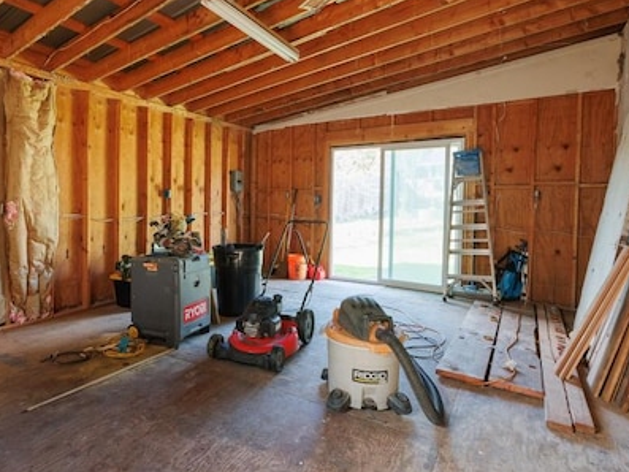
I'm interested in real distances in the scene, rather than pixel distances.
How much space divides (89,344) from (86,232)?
5.22ft

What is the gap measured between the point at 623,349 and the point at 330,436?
81.8 inches

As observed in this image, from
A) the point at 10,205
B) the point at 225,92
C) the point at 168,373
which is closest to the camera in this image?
the point at 168,373

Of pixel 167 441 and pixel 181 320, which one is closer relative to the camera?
pixel 167 441

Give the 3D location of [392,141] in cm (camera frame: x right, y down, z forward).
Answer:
(110, -146, 640)

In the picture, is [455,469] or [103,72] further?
[103,72]

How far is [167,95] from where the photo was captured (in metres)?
5.25

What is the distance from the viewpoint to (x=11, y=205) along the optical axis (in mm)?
3524

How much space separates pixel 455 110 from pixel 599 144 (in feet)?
5.49

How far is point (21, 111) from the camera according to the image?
3528 mm

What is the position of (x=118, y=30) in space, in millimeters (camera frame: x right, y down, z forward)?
(-1774, -1847, 3297)

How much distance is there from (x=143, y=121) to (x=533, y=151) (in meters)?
5.12

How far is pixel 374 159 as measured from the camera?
263 inches

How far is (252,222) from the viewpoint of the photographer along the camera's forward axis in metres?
7.53

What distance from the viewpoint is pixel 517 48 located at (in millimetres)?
5312

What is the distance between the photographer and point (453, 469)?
86.1 inches

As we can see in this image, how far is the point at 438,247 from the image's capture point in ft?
20.5

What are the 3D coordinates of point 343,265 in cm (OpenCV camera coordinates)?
(41, 49, 718)

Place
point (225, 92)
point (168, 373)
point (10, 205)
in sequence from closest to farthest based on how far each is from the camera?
point (168, 373) < point (10, 205) < point (225, 92)

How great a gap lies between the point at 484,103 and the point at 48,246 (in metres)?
5.78

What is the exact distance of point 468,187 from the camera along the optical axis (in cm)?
607

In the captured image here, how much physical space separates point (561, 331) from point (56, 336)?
490 centimetres

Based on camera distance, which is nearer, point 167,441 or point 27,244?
point 167,441
